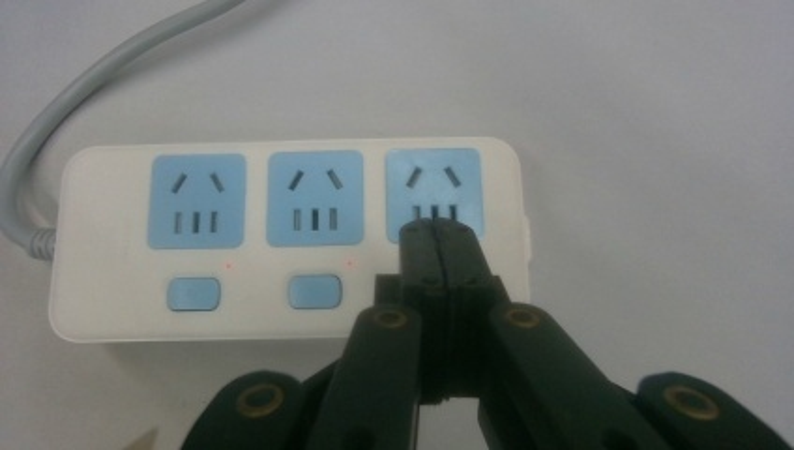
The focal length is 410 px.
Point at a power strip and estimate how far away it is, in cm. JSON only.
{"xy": [227, 239], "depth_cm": 14.2}
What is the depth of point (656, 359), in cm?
16.6
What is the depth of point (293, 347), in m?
0.165
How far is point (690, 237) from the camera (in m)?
0.174
